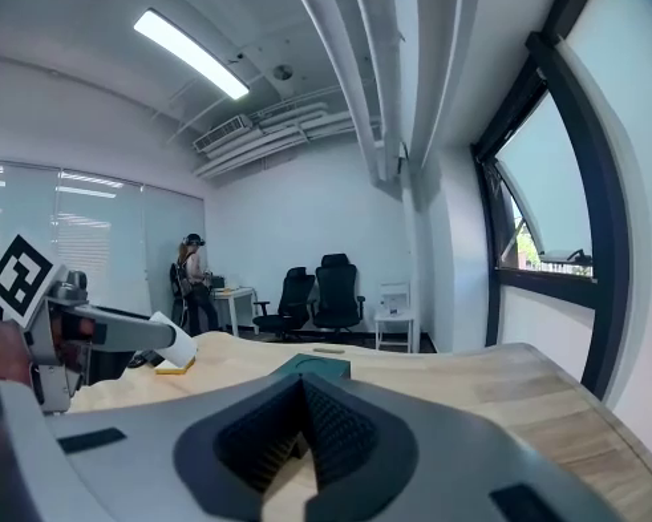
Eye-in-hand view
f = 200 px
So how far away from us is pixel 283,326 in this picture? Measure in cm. approx. 217.8cm
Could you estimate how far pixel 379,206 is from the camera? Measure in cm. approx. 256.2cm
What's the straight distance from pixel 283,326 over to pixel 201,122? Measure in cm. approx. 333.2cm
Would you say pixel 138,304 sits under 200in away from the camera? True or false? true
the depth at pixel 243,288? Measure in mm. approx. 2901mm
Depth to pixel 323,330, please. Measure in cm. approx. 269.1cm
